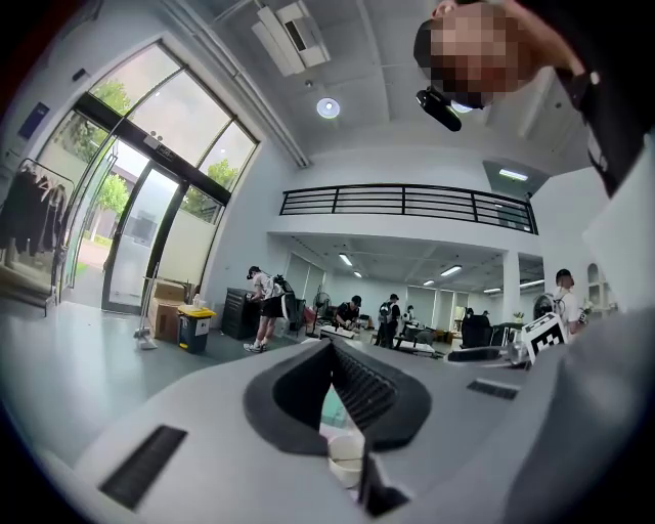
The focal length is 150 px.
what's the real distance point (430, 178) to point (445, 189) roughly 0.45 meters
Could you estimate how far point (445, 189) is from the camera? roughly 2.62 meters
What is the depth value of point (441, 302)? roughly 5.44 meters
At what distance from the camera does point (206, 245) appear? roughly 2.63 meters
